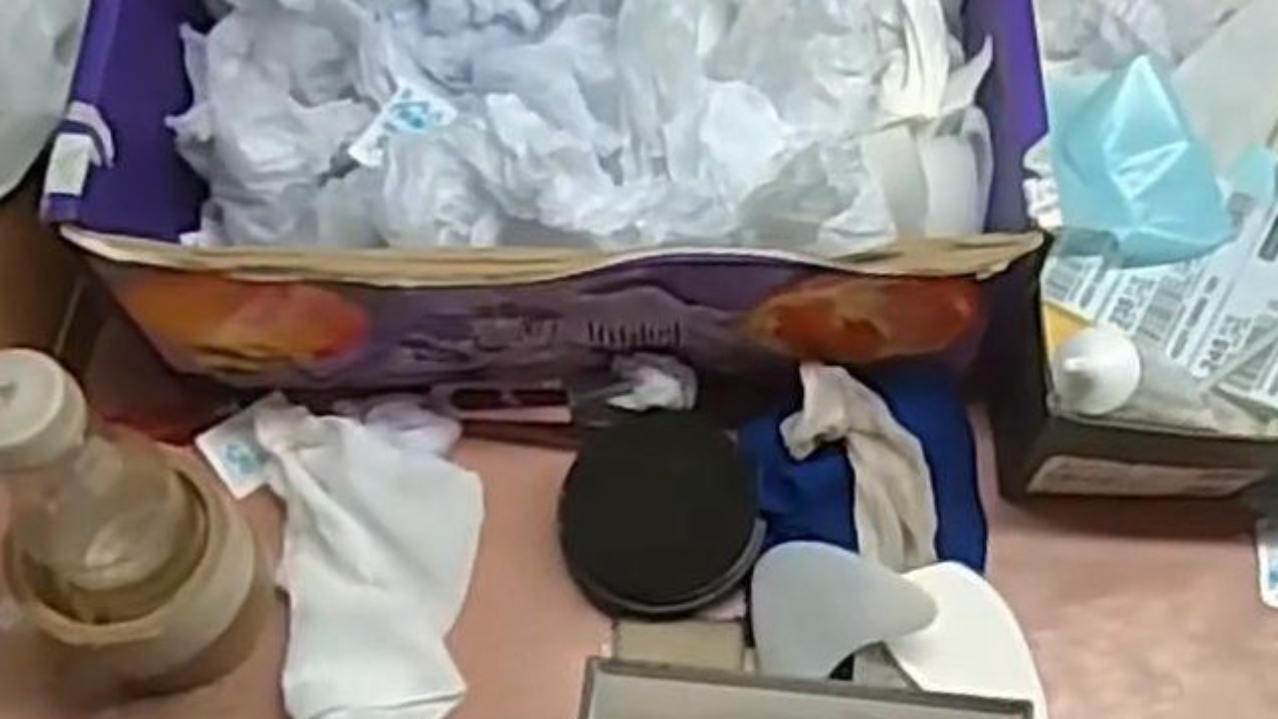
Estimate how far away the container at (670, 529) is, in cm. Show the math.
Edge pixels: (658, 411), (658, 621)
Physical span ≈ 9.6 cm
Apparent span = 621 − 411 = 210 px
Focal length ≈ 1410 px
Depth = focal length × physical span / apparent span = 1410 × 9.6 / 210 = 64.5 cm
